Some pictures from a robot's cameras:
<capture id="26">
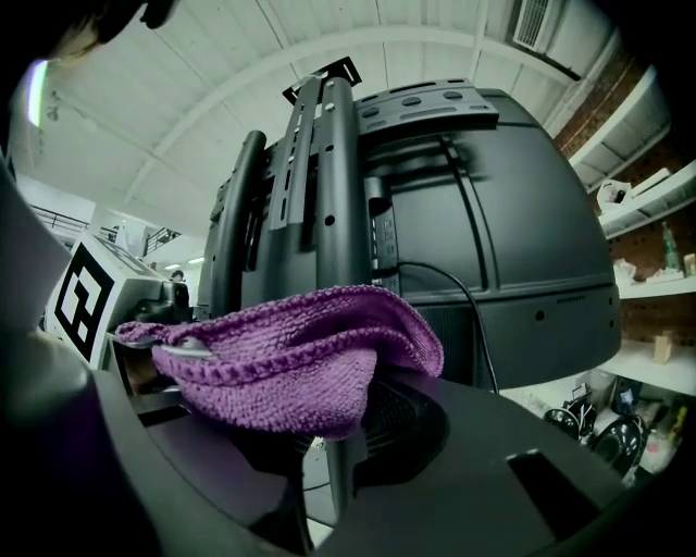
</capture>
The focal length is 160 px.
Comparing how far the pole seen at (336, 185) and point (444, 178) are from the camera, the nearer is the pole seen at (336, 185).
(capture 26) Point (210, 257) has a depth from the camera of 52.9 centimeters.
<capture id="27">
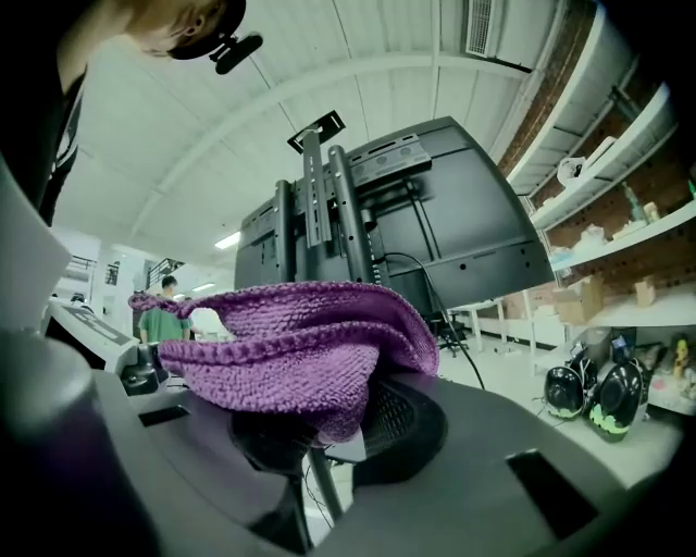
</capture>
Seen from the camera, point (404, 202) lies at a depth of 42.0 centimeters.
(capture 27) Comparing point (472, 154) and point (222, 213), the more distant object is point (222, 213).
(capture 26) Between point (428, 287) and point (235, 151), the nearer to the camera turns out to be point (428, 287).
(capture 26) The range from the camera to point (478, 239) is 17.9 centimeters.
